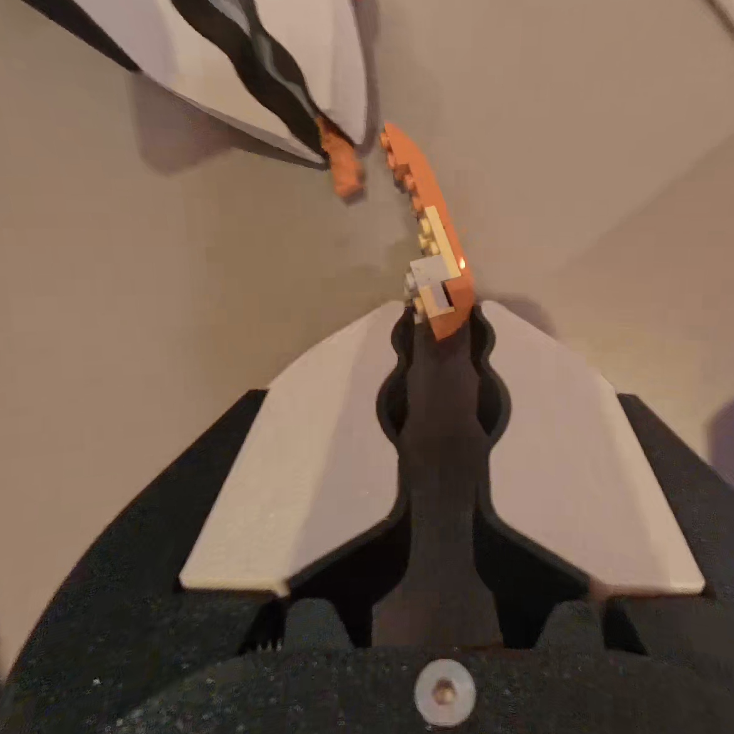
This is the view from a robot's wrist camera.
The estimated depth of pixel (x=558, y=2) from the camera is 0.16 metres.
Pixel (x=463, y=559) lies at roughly 0.15 metres from the camera.
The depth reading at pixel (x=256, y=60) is 0.15 metres.
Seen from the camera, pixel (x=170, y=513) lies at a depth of 0.08 metres.
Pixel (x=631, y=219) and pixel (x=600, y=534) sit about 0.11 metres from each other.
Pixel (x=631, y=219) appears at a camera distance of 0.14 metres.
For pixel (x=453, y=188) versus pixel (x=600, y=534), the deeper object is pixel (x=453, y=188).
